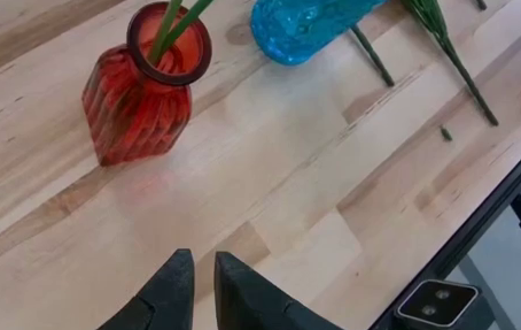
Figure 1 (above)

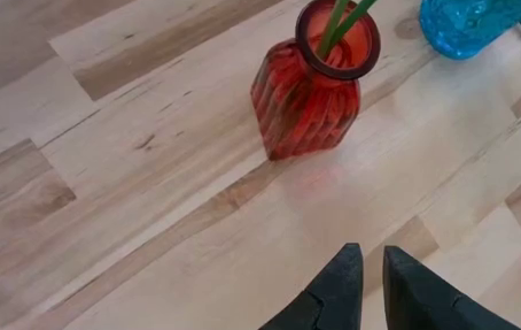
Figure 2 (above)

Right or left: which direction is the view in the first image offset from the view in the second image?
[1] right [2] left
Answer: 1
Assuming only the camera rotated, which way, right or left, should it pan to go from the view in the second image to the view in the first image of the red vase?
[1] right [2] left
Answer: 1
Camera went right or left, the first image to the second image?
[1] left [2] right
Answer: 1
